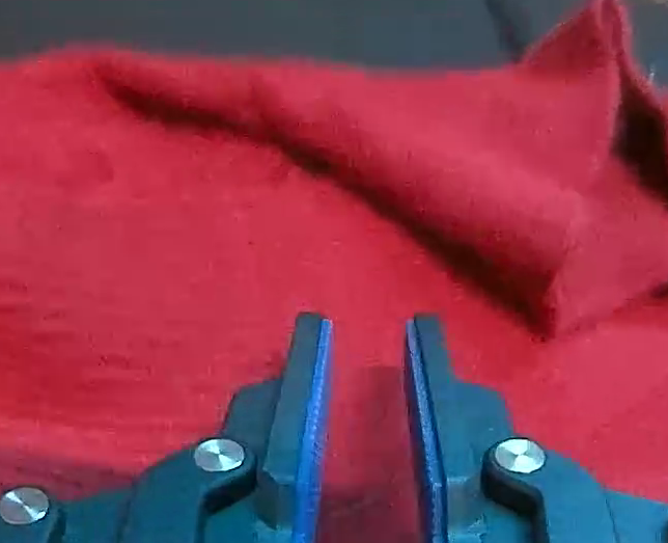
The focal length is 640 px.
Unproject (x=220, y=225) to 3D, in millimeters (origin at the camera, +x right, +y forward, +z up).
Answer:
(-30, 165, 12)

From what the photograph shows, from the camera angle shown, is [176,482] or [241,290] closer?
[176,482]

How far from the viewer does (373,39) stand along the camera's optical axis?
0.259 m

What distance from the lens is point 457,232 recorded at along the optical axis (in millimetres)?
167

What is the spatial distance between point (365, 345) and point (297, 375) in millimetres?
54

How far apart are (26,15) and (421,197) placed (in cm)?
17.3

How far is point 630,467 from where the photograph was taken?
152 mm

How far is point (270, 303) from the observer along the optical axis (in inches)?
6.14

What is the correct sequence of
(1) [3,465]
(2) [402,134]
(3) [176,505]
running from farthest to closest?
(2) [402,134]
(1) [3,465]
(3) [176,505]

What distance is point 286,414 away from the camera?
9.4cm

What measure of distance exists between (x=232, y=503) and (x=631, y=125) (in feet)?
0.593

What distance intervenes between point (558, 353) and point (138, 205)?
4.71 inches

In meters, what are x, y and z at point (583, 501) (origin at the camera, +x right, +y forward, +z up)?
(0.031, 0.072, -0.030)

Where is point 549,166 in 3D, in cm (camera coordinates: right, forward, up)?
(6.3, 17.8, 3.0)

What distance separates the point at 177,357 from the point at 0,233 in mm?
53

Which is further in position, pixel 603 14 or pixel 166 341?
pixel 603 14

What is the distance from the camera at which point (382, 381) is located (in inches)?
6.00

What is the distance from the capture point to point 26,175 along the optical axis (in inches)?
6.06

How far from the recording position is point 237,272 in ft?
0.520

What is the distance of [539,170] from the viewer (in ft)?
0.574

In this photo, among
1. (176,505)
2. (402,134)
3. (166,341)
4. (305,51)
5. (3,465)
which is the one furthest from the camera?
(305,51)

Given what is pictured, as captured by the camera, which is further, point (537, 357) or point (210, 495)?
point (537, 357)

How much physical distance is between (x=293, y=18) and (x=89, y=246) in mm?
152
